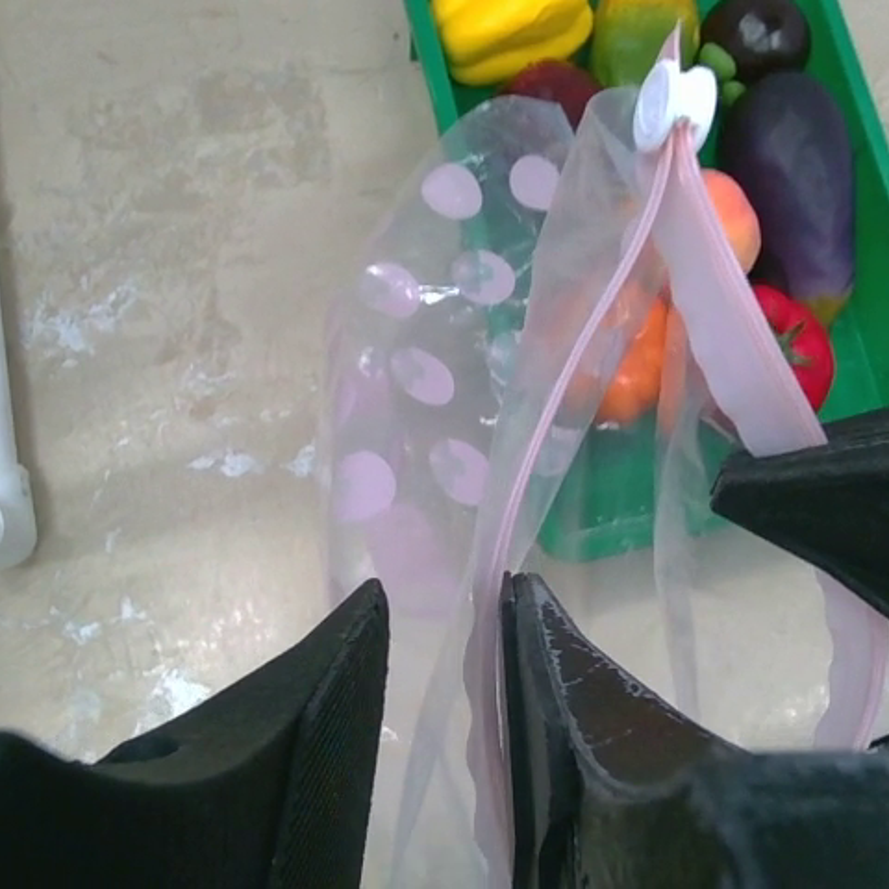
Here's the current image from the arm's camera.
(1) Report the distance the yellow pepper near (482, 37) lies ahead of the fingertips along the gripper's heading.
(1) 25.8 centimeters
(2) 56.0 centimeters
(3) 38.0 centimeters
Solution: (3) 38.0 centimeters
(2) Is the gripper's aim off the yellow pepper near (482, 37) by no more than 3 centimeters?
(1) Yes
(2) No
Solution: (2) No
